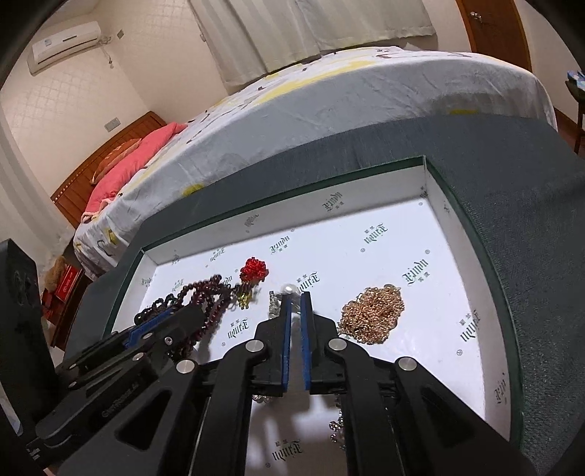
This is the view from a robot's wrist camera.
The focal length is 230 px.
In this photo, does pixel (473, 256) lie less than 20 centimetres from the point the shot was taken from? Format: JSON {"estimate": true}
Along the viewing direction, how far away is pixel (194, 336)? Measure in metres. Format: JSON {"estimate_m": 0.141}
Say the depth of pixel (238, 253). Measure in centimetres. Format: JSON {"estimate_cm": 20.0}
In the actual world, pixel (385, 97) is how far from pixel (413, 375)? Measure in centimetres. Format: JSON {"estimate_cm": 36.5}
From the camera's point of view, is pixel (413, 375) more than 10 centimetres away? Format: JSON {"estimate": false}
